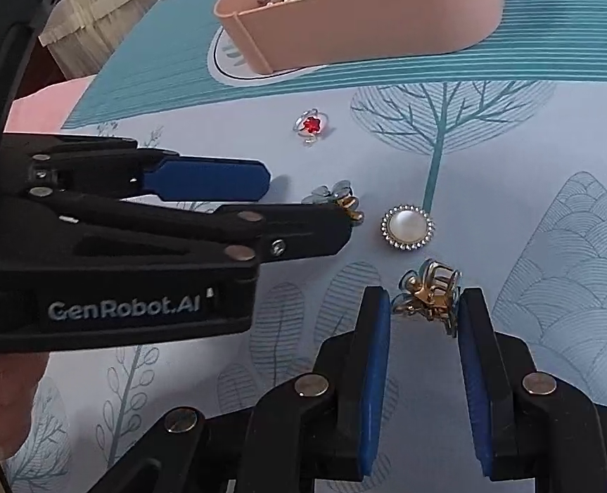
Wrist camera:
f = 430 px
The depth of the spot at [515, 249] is 14.5 cm.
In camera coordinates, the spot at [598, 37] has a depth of 17.0 cm.
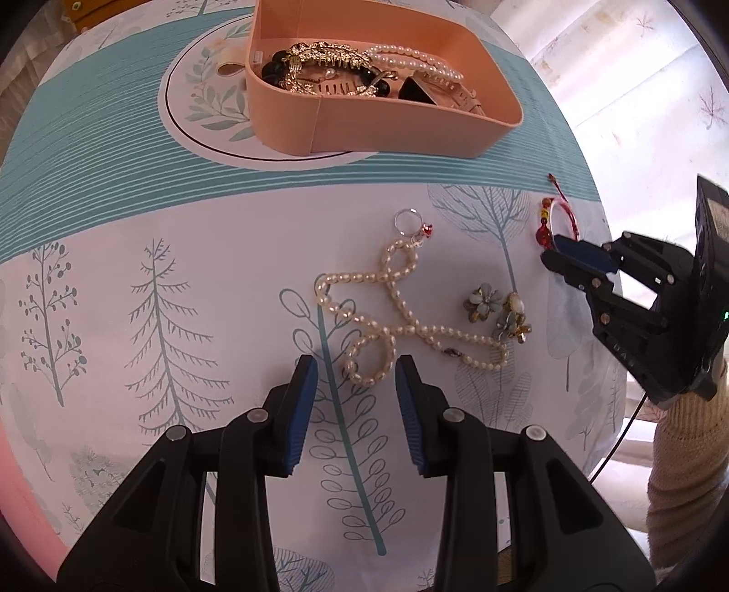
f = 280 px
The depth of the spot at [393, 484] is 13.2 cm.
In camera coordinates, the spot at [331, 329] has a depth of 13.9 cm.
